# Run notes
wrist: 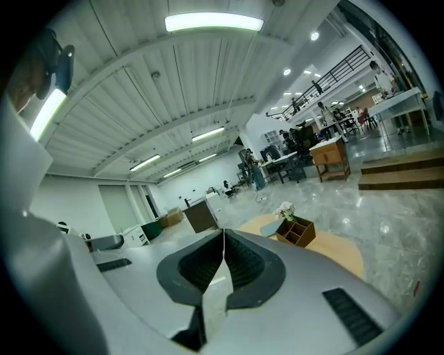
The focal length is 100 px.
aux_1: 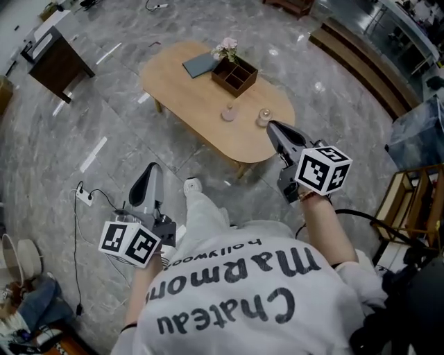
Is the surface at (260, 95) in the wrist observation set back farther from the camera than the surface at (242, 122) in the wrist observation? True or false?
false

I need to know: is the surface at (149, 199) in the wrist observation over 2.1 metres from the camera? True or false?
true

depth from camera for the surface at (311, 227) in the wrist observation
about 0.44 metres

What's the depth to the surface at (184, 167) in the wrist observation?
about 4.97 metres

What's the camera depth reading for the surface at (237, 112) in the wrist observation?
about 3.33 metres

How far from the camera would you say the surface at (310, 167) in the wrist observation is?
about 2.24 metres

